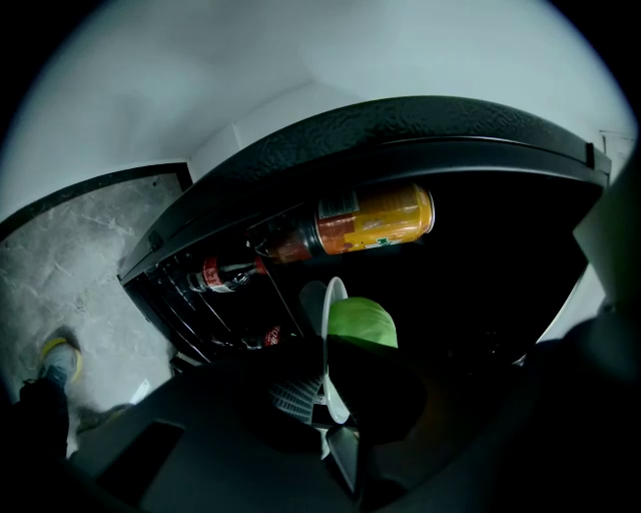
Q1. Camera distance of the orange can at (377, 220)? Use inches.
A1. 5.1 in

Q2. How much distance separates the camera from point (430, 225)? Use inches.
A2. 5.0 in

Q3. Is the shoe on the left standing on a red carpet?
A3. No, the floor is grey.

Q4. How far off is point (294, 233) from whoever took this picture? Use inches.
A4. 5.9 in

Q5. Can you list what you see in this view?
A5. I see a black fridge-like compartment, drink cans, dark bottles with red labels, a round green object, a grey floor and someone's shoe.

Q6. Does point (318, 241) sit beyond the 2 in mark from the camera? (yes/no)
A6. yes

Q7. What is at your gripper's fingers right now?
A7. A round, pale green object with a white rim beside it is at the gripper's fingers.

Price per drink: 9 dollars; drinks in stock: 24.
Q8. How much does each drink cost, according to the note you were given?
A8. Each drink costs 9 dollars.

